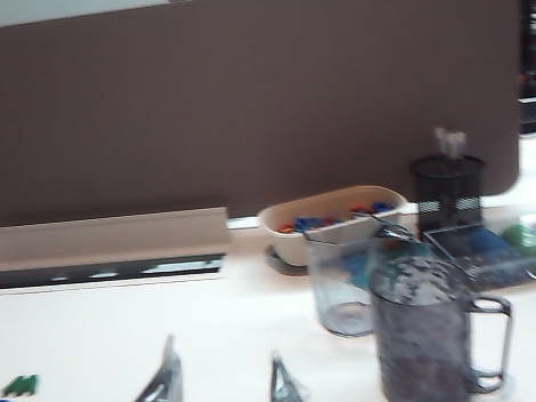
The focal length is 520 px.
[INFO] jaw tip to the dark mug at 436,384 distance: 13.6 in
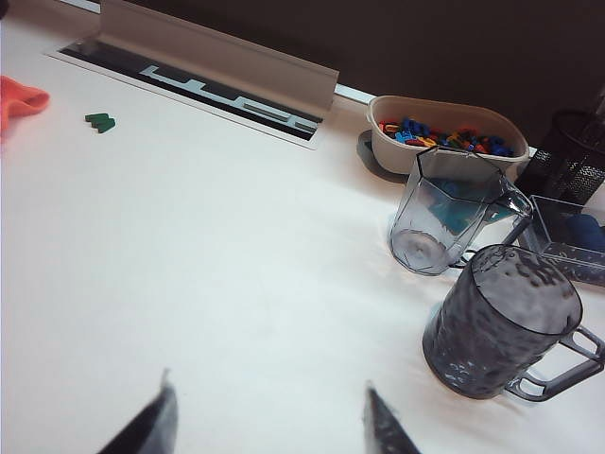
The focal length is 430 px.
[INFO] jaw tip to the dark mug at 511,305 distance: 12.0 in
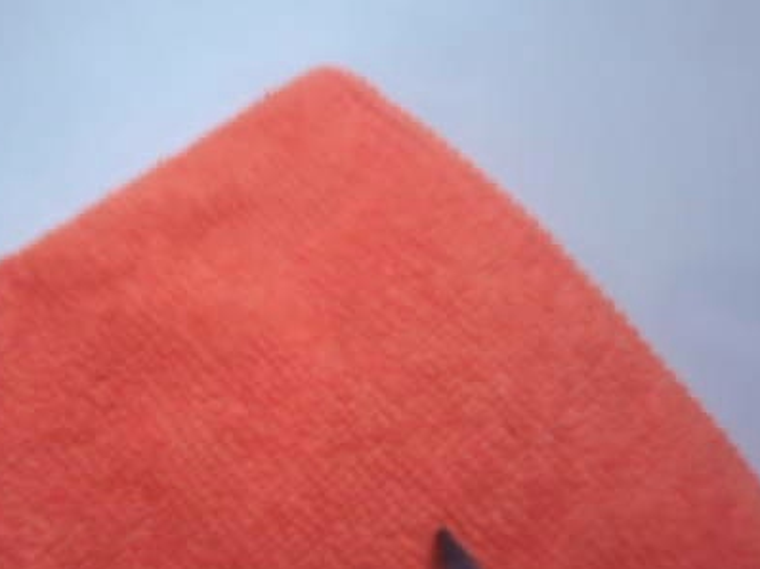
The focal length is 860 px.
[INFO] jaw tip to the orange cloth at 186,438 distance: 1.7 in
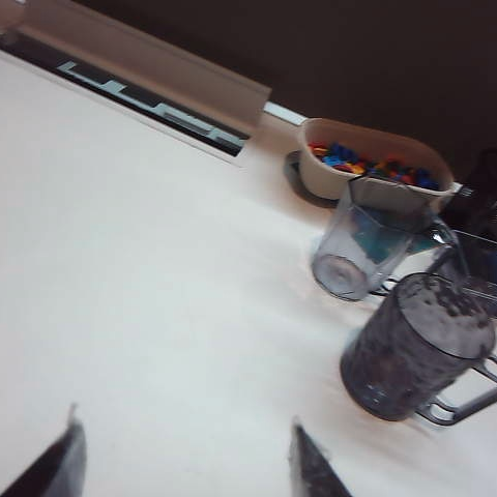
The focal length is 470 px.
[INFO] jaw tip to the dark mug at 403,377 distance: 11.3 in
